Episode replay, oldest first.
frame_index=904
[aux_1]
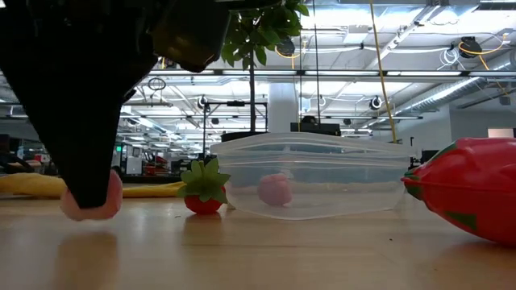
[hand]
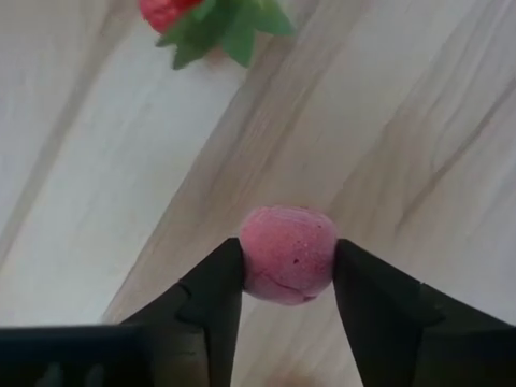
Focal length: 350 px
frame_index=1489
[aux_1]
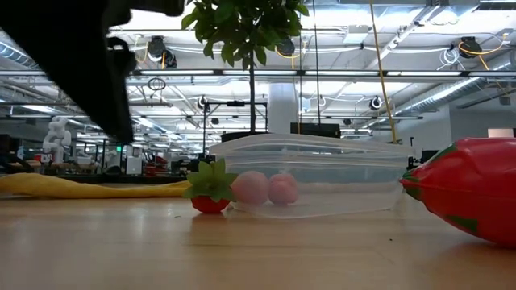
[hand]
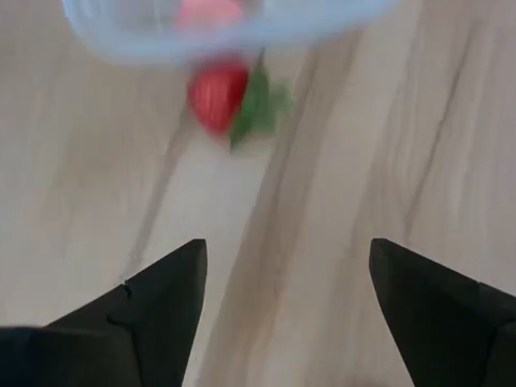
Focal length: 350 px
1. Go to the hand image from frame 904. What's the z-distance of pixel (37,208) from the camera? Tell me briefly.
Approximately 124 millimeters.
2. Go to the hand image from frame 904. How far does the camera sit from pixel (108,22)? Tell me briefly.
Somewhere near 109 millimeters.
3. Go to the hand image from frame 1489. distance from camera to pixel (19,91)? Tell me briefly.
Approximately 169 millimeters.
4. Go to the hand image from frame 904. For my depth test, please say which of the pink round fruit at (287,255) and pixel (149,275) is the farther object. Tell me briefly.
pixel (149,275)
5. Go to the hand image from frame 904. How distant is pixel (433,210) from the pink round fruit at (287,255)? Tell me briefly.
Around 55 millimeters.
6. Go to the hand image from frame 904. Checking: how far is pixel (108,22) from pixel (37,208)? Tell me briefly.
Straight line: 68 millimeters.
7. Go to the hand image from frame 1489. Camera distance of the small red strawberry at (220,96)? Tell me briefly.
Somewhere near 148 millimeters.
